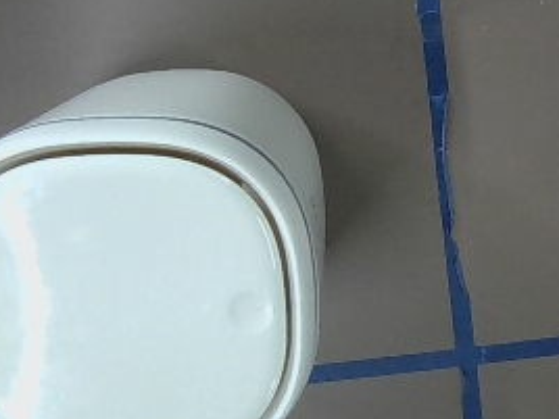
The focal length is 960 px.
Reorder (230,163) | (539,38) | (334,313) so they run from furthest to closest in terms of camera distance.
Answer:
(334,313) > (539,38) > (230,163)

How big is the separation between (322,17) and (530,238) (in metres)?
0.150

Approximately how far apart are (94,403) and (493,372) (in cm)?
21.7

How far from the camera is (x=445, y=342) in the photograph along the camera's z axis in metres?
0.493

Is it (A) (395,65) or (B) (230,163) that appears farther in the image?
(A) (395,65)

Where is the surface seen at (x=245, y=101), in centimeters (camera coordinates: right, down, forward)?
(-1.4, -4.5, 39.9)

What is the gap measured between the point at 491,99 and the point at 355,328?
136 mm

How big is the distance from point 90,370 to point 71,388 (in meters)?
0.010

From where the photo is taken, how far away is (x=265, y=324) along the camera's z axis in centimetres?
35.1

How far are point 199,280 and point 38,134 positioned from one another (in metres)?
0.073

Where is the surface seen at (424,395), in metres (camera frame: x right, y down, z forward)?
(0.075, 0.095, 0.504)

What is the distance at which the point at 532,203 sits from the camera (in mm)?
463

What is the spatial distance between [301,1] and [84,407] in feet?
0.649

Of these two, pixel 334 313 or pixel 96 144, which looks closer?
pixel 96 144

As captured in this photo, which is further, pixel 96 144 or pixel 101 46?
pixel 101 46

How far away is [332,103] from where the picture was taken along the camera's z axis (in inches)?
18.00

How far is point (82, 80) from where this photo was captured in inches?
18.33

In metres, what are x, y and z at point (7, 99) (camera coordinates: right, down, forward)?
(-0.127, -0.053, 0.473)

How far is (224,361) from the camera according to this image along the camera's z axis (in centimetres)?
35.7

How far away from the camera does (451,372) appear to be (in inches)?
19.61

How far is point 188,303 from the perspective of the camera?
35.0cm

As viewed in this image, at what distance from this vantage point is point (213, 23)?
450 mm

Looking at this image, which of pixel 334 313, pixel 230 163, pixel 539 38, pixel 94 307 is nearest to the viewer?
pixel 230 163
